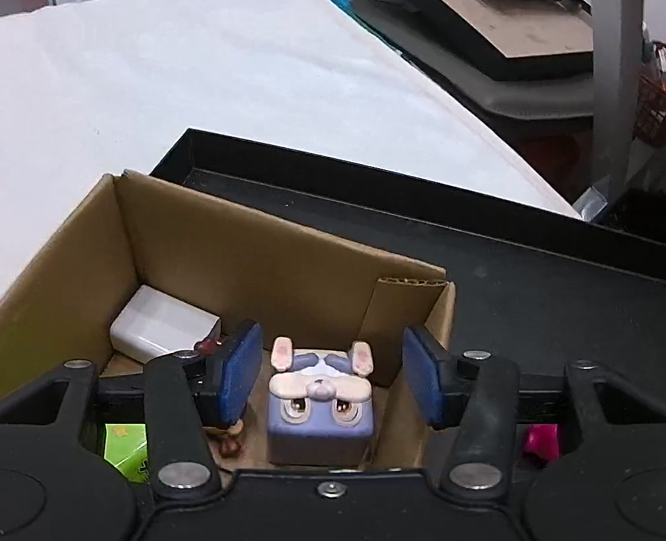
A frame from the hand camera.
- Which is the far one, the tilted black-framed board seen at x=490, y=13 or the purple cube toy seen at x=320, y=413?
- the tilted black-framed board
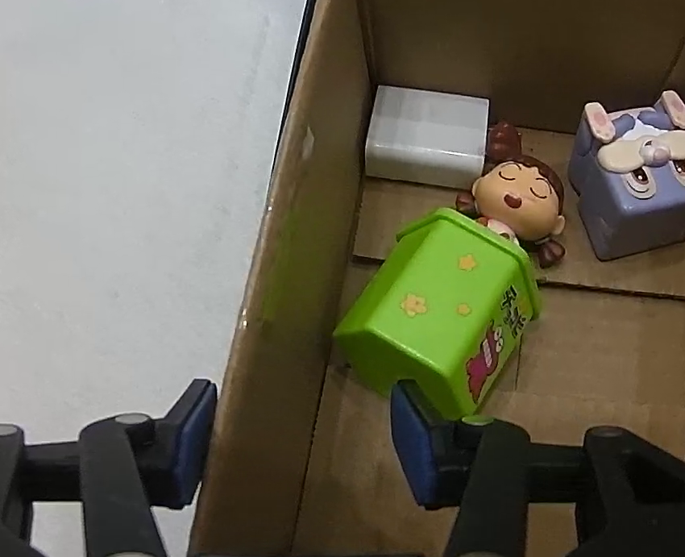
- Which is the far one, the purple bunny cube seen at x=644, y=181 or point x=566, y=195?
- point x=566, y=195
